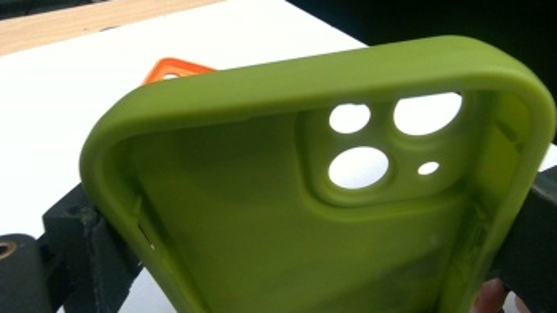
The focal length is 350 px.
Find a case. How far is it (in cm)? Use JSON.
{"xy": [322, 210], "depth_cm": 8.0}
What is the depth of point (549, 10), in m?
0.649
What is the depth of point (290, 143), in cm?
7.1
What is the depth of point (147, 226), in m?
0.073
